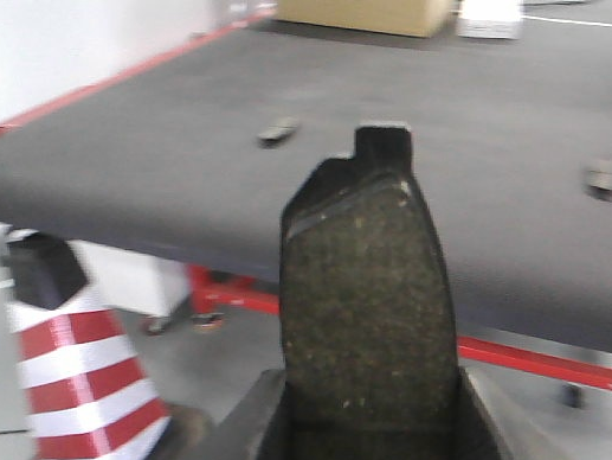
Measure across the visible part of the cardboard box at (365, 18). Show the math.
Actual span ≈ 46.9 cm
Opposite edges: (276, 18), (445, 18)
Apparent span = 445 - 276 = 169 px
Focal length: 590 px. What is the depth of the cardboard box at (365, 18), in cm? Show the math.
Depth = focal length * actual span / apparent span = 590 * 46.9 / 169 = 163.7 cm
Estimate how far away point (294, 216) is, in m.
0.12
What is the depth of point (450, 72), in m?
1.29
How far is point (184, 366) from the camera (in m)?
1.67
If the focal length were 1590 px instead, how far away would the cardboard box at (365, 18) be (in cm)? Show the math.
Depth = focal length * actual span / apparent span = 1590 * 46.9 / 169 = 441.2 cm
